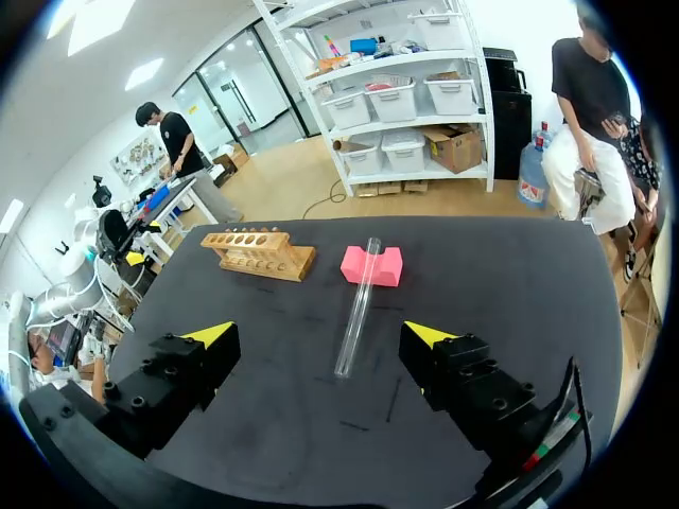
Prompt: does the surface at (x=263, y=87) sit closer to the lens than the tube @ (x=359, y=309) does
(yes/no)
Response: no

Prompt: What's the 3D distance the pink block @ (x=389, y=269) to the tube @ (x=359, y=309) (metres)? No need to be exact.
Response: 0.07 m or so.

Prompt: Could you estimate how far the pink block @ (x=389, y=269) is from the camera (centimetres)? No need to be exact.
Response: Around 28 cm.

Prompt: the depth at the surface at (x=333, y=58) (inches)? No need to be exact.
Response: The depth is 41 in.

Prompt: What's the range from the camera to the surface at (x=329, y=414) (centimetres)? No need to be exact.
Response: Roughly 22 cm from the viewpoint.

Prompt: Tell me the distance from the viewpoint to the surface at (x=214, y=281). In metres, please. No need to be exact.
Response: I'd estimate 0.48 m.

